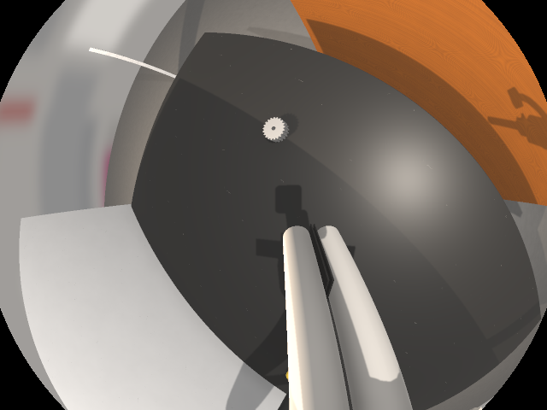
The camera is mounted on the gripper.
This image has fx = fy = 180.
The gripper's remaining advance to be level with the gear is 202 mm.
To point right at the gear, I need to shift 16 mm to the left and 53 mm up.
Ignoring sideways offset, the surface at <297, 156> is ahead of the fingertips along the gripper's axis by 192 mm.
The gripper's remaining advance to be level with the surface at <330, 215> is 146 mm.
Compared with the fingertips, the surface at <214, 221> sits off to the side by 139 mm to the left.
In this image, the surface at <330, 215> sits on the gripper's right.
